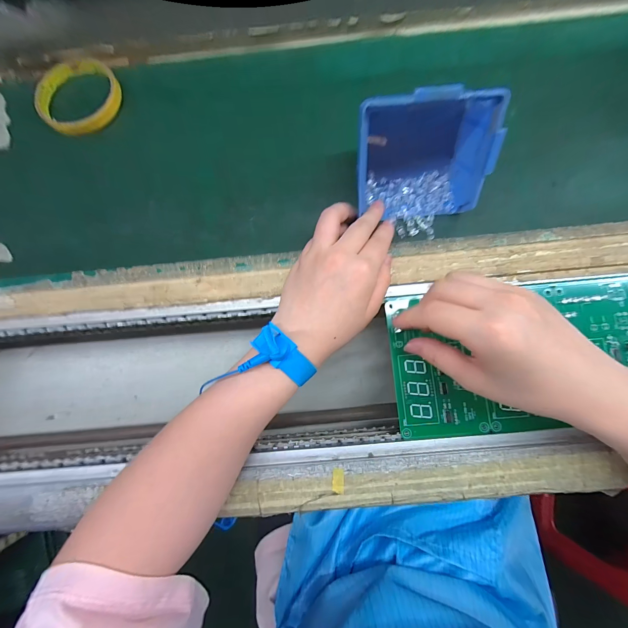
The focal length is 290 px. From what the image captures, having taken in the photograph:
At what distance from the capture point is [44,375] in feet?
1.260

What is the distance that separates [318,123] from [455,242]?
181 mm

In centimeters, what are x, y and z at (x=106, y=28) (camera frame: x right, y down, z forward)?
(-20.4, -28.2, 28.4)

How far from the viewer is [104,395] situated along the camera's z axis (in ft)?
1.233

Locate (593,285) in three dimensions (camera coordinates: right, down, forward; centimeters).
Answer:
(25.8, -2.6, 26.6)

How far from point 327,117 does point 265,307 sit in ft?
0.665

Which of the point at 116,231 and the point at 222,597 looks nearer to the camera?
the point at 116,231

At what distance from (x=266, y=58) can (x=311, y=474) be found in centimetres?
40.8

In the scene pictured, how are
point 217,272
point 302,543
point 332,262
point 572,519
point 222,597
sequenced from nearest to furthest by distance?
point 332,262
point 217,272
point 302,543
point 222,597
point 572,519

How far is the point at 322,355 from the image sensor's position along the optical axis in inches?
8.96

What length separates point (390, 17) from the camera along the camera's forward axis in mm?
293

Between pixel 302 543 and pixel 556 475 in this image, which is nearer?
pixel 556 475

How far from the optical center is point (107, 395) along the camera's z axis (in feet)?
1.230

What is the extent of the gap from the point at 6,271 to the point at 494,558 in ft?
1.868

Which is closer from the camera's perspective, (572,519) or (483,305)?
(483,305)

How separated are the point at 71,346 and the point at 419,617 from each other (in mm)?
481

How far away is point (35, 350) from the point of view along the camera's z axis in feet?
1.265

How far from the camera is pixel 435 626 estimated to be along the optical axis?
23.4 centimetres

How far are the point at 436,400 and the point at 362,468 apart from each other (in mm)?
87

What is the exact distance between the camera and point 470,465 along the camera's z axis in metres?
0.236

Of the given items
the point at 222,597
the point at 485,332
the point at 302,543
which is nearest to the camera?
the point at 485,332

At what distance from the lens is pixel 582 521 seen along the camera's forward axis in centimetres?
89.1

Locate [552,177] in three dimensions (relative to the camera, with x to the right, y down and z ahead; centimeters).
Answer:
(22.6, -13.0, 27.3)
